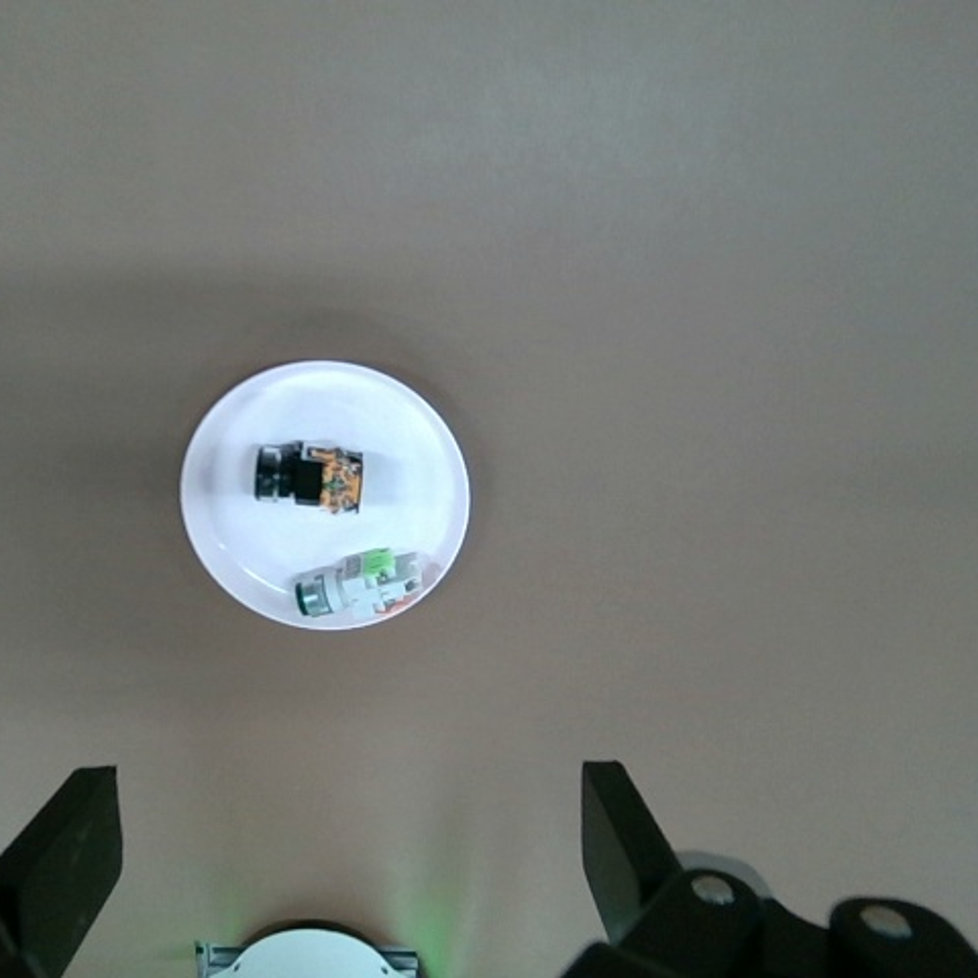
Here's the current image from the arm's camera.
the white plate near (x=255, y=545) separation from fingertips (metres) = 0.378
